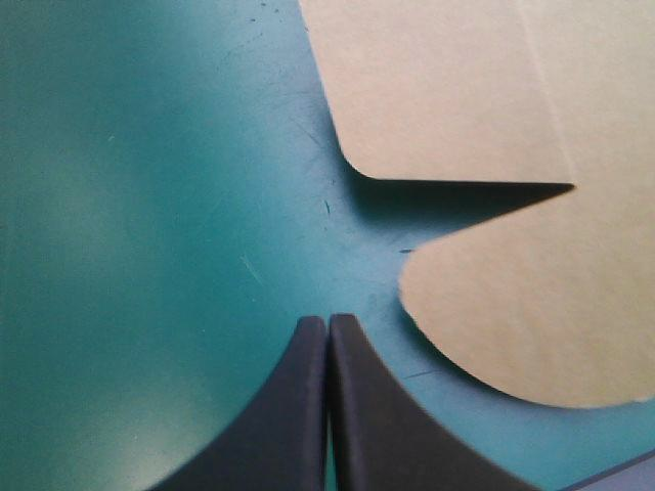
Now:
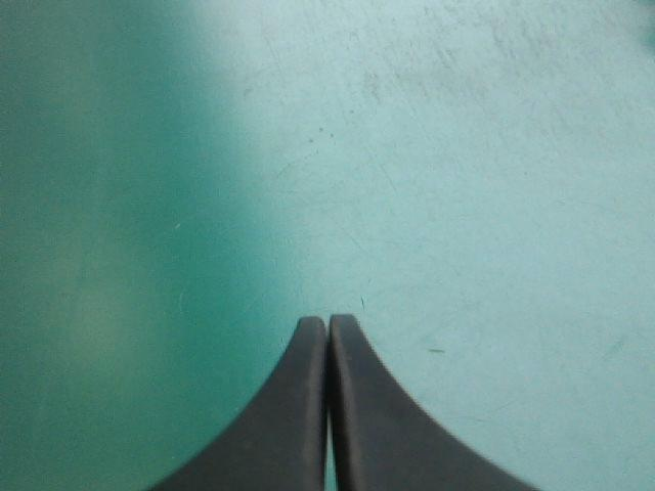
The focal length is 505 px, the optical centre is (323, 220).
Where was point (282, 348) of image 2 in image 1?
[246, 264]
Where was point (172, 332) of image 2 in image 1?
[125, 260]
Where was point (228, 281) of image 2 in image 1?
[178, 198]
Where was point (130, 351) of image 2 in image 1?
[82, 284]
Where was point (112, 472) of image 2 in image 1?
[85, 407]
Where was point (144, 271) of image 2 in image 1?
[83, 195]
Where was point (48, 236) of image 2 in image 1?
out of view
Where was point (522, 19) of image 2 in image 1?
out of view
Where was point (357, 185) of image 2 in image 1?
[311, 71]
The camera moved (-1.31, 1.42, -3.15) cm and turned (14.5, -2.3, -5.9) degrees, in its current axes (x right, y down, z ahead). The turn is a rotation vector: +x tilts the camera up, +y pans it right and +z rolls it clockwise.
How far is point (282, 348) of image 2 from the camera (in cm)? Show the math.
In image 1: (246, 264)
Lens distortion: small
Corrected for the turn = (246, 264) rotated by (-14.5, 2.3, 5.9) degrees = (252, 390)
Disparity in y = 390 - 348 = 42 px
Pixels from centre = 390 - 220 = 170 px
Depth = (focal length · move down - pixels from centre · move ahead) / disparity = (505 · 1.42 - 170 · (-3.15)) / 42 = (717.1 - (-535.5)) / 42 = 1252.6 / 42 = 29.8 cm
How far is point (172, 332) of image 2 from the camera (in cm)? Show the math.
In image 1: (125, 260)
Lens distortion: small
Corrected for the turn = (125, 260) rotated by (-14.5, 2.3, 5.9) degrees = (129, 371)
Disparity in x = 129 - 172 = -43 px
Pixels from centre = 129 - 323 = -194 px
Depth = (focal length · move right - pixels from centre · move ahead) / disparity = (505 · (-1.31) - (-194) · (-3.15)) / (-43) = (-661.55 - 611.1) / (-43) = -1272.65 / (-43) = 29.6 cm
